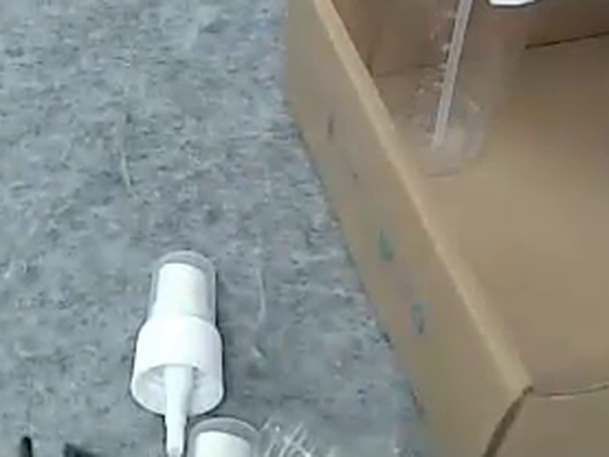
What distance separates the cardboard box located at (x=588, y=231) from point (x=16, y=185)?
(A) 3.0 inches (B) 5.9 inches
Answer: (B)
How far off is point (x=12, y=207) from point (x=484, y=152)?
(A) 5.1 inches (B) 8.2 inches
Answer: (A)
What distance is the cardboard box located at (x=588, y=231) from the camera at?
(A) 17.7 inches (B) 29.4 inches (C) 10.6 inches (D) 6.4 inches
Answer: (C)
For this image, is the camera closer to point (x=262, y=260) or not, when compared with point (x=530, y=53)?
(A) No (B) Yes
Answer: (B)
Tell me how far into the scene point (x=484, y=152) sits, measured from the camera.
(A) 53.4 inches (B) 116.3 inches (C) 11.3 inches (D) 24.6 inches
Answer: (C)
